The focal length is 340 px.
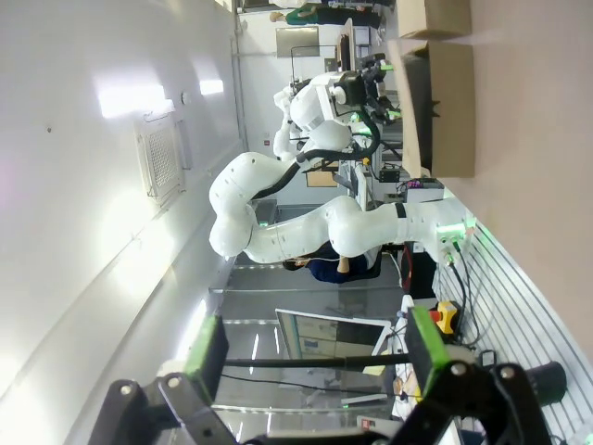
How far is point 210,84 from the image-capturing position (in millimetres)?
4194

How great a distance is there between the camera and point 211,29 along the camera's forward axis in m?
4.113

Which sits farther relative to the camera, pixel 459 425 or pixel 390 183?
pixel 390 183

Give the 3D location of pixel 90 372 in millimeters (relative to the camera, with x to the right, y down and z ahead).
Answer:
(-1314, 912, 1698)

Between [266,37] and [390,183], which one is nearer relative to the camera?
[390,183]

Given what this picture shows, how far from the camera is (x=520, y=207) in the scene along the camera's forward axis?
1.278 ft

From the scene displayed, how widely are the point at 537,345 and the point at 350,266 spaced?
2.371 m

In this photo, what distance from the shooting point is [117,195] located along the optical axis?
218.5 centimetres

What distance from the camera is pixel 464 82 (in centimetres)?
48.1

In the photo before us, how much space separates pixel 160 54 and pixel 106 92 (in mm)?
1051

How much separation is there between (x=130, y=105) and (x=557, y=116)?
2741 millimetres

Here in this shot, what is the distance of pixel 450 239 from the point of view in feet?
2.774

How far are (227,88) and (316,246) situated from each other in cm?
484.8

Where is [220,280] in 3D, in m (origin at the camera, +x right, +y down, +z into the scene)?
(-1.029, 0.690, 4.352)

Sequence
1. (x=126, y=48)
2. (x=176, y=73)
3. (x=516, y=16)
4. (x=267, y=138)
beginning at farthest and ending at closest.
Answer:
(x=267, y=138)
(x=176, y=73)
(x=126, y=48)
(x=516, y=16)

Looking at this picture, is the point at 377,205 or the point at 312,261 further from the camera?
the point at 312,261

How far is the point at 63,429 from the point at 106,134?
76.62 inches

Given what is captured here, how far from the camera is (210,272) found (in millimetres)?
4153

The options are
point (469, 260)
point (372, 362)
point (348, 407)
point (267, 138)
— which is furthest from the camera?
point (267, 138)

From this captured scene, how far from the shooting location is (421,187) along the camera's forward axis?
2.366 metres

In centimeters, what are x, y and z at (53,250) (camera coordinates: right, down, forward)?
(-136.7, 12.2, 151.9)

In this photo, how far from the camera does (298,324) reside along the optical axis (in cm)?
103.4

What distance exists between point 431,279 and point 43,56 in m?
2.881
